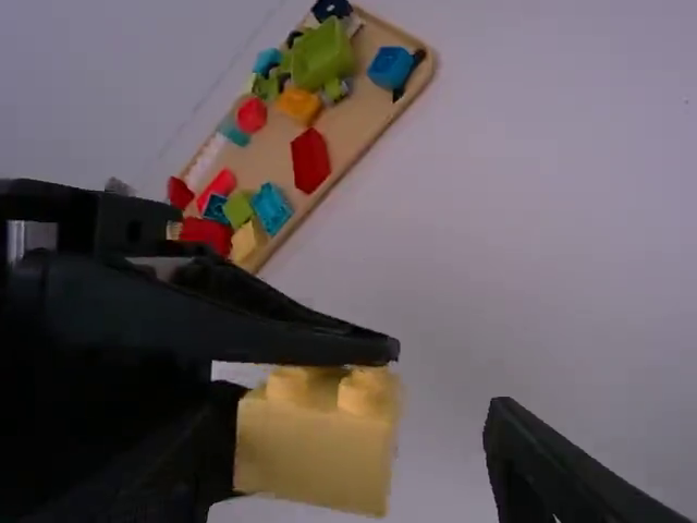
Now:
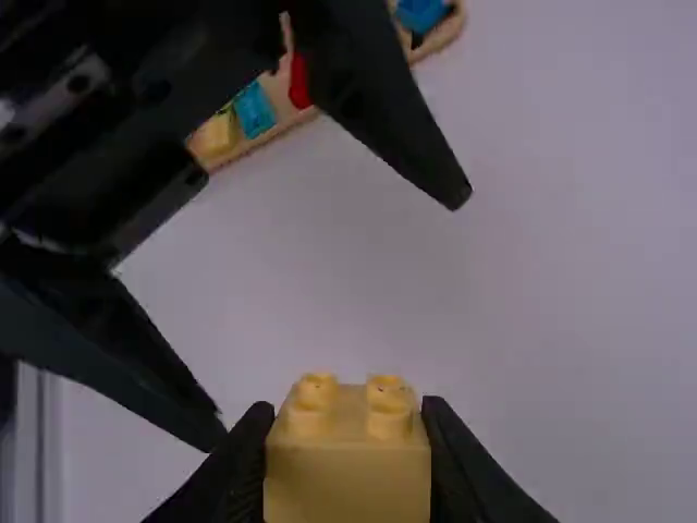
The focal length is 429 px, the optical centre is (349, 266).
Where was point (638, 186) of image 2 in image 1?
[673, 139]
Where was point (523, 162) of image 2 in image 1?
[533, 163]
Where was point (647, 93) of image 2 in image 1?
[645, 43]
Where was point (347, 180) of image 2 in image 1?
[368, 243]
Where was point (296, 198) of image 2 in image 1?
[327, 276]
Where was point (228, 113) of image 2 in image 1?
[252, 219]
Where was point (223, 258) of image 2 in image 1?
hidden
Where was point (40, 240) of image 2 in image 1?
moved
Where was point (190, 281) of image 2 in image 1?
[252, 385]
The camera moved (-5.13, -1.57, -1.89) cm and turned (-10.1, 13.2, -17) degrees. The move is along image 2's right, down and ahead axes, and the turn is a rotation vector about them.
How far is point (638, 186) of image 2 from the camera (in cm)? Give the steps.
In image 1: (673, 139)
Lens distortion: small
Without the rotation = (673, 139) rotated by (10.1, -13.2, 17) degrees = (580, 157)
Parallax in x = 580 − 638 = -58 px
Pixels from centre = 580 − 349 = 231 px
Depth = (focal length × move right − pixels from centre × move ahead) ÷ parallax = (429 × (-5.13) − 231 × (-1.89)) ÷ (-58) = (-2200.77 − (-436.59)) ÷ (-58) = -1764.18 ÷ (-58) = 30.4 cm
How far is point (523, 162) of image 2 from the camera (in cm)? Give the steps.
In image 1: (533, 163)
Lens distortion: small
Without the rotation = (533, 163) rotated by (10.1, -13.2, 17) degrees = (463, 135)
Parallax in x = 463 − 523 = -60 px
Pixels from centre = 463 − 349 = 114 px
Depth = (focal length × move right − pixels from centre × move ahead) ÷ parallax = (429 × (-5.13) − 114 × (-1.89)) ÷ (-60) = (-2200.77 − (-215.46)) ÷ (-60) = -1985.31 ÷ (-60) = 33.1 cm
